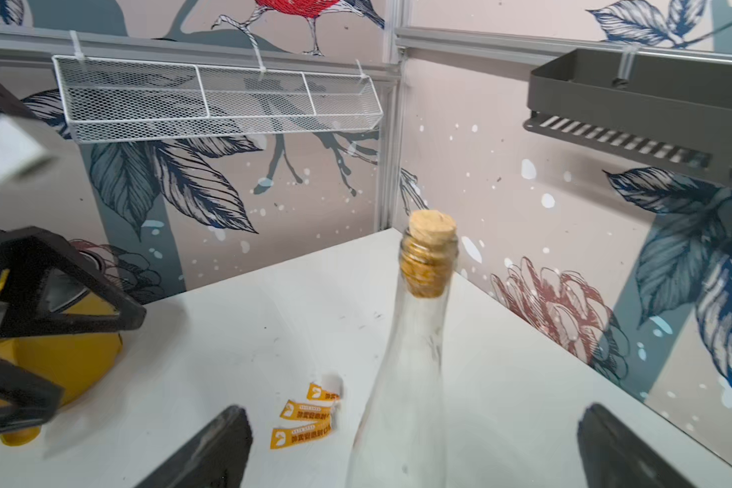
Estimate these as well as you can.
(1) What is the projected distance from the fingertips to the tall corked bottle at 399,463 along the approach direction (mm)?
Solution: 58 millimetres
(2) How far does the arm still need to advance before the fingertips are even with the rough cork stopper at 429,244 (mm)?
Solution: 71 millimetres
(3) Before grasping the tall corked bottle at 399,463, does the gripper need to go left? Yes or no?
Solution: yes
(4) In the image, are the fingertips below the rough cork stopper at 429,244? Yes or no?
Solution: yes
